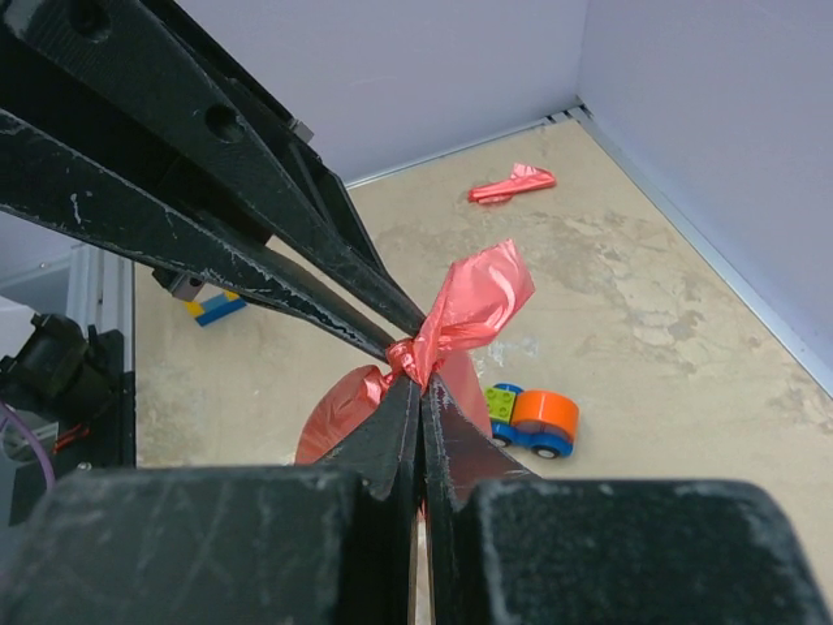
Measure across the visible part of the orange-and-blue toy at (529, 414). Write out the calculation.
Physical size ≈ 5.8 cm
Edge pixels: (523, 447), (535, 389)
Size in pixels = √((535 − 523)² + (447 − 389)²) = 59 px
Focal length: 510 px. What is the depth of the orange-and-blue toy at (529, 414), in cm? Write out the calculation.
Distance = focal length × physical size / size in pixels = 510 × 5.8 / 59 = 50.1 cm
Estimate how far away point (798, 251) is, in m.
0.538
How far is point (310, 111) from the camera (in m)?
0.724
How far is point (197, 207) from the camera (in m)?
0.140
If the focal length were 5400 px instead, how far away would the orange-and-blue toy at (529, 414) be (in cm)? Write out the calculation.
Distance = focal length × physical size / size in pixels = 5400 × 5.8 / 59 = 530.8 cm
